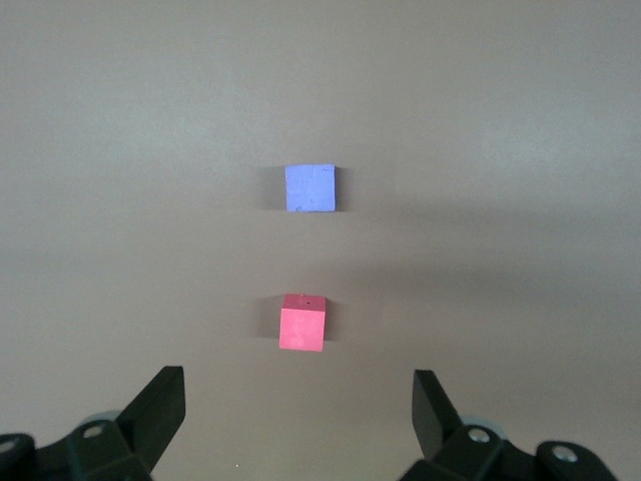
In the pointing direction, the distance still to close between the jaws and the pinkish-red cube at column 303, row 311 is 0.36 m.
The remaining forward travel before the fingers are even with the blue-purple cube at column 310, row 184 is 0.34 m.
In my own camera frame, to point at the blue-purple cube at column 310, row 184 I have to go up.
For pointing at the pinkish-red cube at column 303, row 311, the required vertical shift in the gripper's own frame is down.
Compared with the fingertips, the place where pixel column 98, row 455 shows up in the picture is lower.
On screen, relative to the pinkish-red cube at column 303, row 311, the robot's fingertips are lower.
